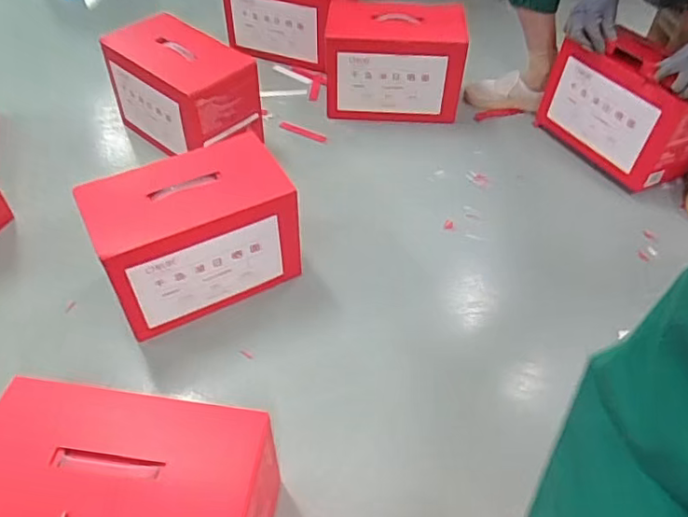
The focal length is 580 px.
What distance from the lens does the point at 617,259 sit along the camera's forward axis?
111.3 cm

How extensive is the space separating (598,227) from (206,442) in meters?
0.900

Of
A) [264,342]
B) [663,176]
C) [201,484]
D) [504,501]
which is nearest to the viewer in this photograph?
[201,484]

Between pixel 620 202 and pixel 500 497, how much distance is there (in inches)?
27.61

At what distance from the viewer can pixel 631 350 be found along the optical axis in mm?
293

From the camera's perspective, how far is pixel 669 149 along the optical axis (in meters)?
1.163

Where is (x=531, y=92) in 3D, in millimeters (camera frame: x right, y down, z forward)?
(462, -407, 1426)

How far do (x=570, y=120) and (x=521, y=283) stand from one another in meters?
0.451

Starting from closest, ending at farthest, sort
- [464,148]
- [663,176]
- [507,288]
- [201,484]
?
[201,484] → [507,288] → [663,176] → [464,148]

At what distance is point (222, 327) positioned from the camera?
98.0 centimetres

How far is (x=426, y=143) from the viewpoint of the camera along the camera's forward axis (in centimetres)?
136.6

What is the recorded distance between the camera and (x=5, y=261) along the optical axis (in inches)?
44.76

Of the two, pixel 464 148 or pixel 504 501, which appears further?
pixel 464 148

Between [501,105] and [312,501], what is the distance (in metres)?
1.070

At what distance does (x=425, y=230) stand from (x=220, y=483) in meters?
0.693

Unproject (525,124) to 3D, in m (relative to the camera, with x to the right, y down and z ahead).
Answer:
(0.453, -0.334, 1.448)

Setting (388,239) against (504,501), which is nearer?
(504,501)

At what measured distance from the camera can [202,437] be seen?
0.628 m

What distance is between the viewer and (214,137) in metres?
1.217

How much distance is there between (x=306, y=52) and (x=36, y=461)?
4.395 feet

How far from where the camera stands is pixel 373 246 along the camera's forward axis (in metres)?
1.106

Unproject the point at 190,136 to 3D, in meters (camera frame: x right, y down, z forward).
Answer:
(-0.322, -0.256, 1.219)

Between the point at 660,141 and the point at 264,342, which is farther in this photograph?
the point at 660,141
